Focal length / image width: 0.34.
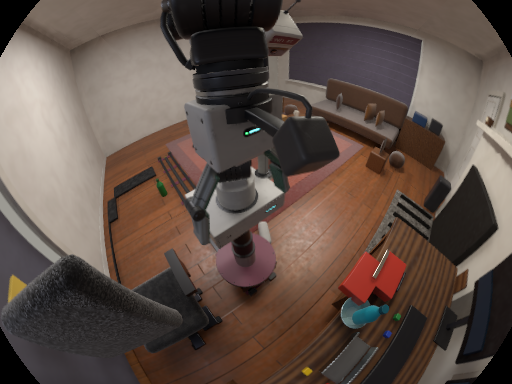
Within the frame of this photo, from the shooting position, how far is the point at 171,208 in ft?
6.619

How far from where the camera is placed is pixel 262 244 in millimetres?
1372

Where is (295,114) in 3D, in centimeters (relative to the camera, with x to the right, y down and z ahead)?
(70.8, -139.0, 286.1)

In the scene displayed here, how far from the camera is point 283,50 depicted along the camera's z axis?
0.454 meters

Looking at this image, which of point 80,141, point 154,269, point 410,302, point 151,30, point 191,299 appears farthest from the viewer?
point 151,30

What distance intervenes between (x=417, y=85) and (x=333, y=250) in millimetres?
4169

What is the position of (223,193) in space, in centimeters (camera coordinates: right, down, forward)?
(-12.3, 0.6, 65.2)

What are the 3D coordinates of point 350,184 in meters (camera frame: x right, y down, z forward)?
(1.343, -0.107, 2.226)

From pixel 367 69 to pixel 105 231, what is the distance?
6153mm

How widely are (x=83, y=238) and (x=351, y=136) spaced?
4.836m

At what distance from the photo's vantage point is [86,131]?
2.193 m

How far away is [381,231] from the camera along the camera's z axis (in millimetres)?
1623

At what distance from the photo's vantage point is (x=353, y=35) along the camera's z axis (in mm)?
2600

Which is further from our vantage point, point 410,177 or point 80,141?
point 410,177

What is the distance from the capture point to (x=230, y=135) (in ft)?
0.422

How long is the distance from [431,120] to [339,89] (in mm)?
2374

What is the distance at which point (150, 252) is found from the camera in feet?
5.140

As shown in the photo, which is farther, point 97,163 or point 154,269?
point 97,163

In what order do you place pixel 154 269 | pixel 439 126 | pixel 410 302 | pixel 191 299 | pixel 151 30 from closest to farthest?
1. pixel 410 302
2. pixel 191 299
3. pixel 154 269
4. pixel 439 126
5. pixel 151 30

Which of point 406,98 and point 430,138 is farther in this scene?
point 406,98

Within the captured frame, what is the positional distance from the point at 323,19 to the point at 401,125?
3.544 m

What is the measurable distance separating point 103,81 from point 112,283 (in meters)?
4.614

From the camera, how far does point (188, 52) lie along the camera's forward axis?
321.2 centimetres
